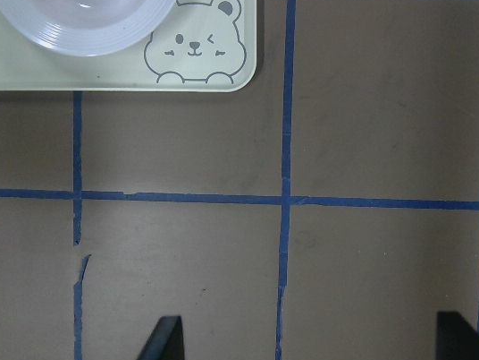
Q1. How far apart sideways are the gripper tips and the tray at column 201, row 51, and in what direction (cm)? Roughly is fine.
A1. Measured sideways from the fingers, the position of the tray at column 201, row 51 is 10 centimeters left.

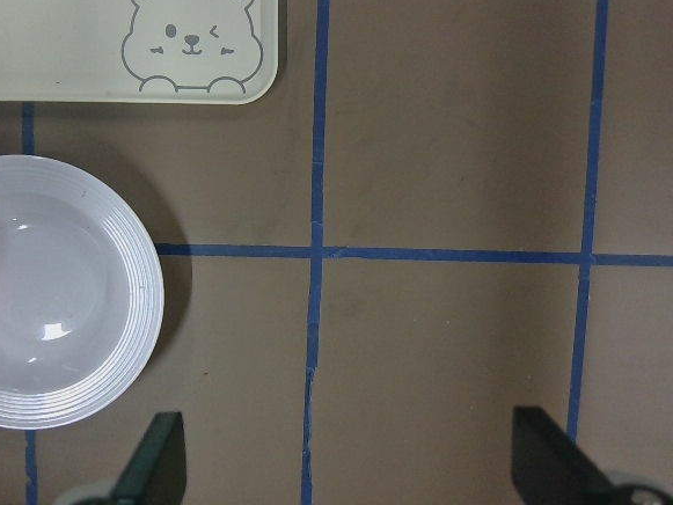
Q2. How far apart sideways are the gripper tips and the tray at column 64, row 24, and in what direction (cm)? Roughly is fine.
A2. Measured sideways from the fingers, the position of the tray at column 64, row 24 is 21 centimeters left.

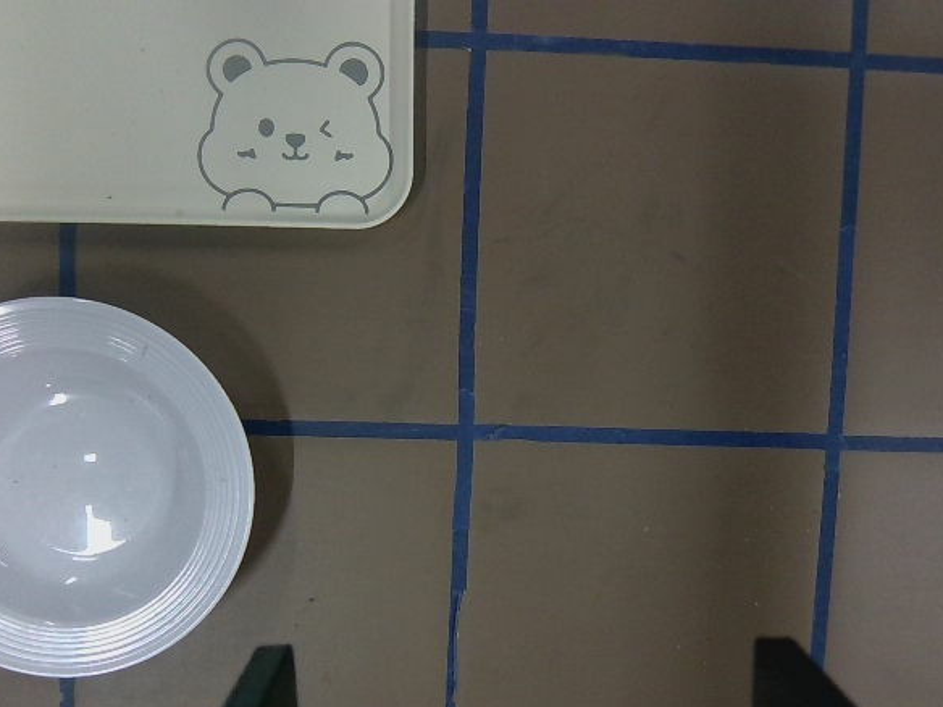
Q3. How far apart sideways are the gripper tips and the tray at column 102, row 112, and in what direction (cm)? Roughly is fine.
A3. Measured sideways from the fingers, the position of the tray at column 102, row 112 is 23 centimeters left.

